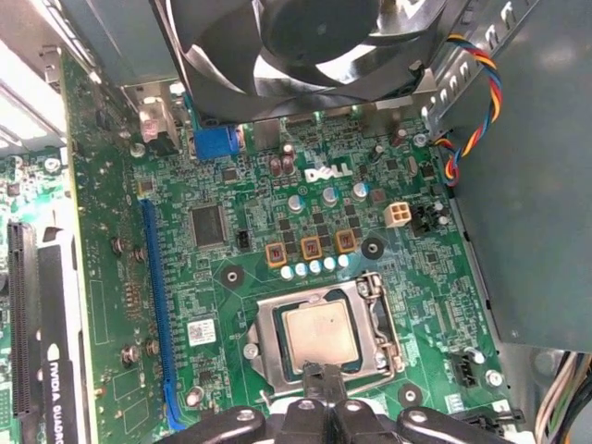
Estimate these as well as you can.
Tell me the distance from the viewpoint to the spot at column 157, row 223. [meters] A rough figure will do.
0.19 m
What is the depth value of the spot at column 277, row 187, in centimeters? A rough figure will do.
20 cm
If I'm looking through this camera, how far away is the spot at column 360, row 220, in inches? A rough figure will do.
8 in
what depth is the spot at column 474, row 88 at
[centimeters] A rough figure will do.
18 cm
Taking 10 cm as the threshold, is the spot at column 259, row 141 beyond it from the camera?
yes
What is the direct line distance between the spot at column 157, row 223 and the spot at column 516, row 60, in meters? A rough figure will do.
0.18 m
